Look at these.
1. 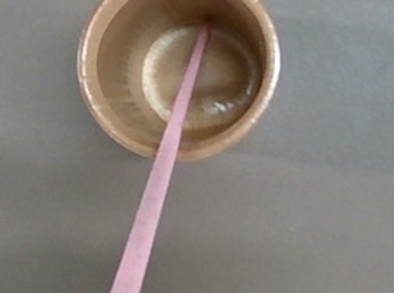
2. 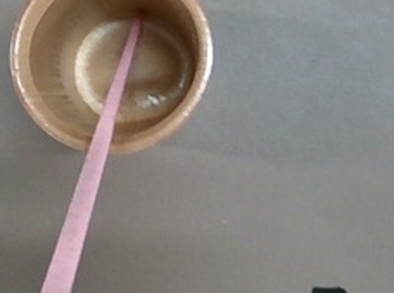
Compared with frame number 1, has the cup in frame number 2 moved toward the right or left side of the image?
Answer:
Left.
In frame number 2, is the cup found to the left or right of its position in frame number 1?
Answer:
Left.
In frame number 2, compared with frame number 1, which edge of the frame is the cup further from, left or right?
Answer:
Right.
